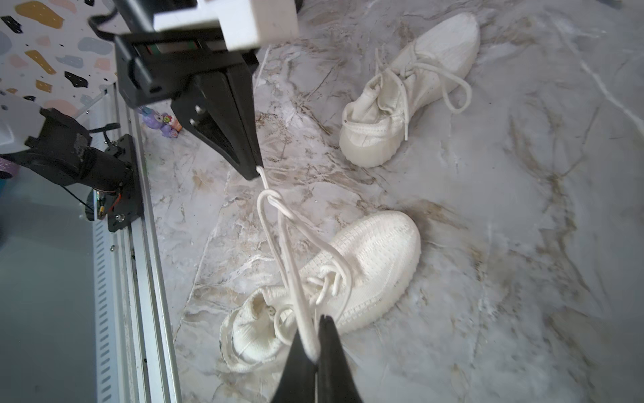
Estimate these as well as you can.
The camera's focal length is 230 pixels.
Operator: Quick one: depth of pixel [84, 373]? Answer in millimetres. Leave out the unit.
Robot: 337
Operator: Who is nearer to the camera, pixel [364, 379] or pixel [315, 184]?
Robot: pixel [364, 379]
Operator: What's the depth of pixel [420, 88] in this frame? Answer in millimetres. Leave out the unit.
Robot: 270
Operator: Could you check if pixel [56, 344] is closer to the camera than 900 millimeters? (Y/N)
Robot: Y
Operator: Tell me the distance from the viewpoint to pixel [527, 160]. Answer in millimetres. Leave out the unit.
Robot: 256
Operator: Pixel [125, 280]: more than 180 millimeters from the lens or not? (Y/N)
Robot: Y
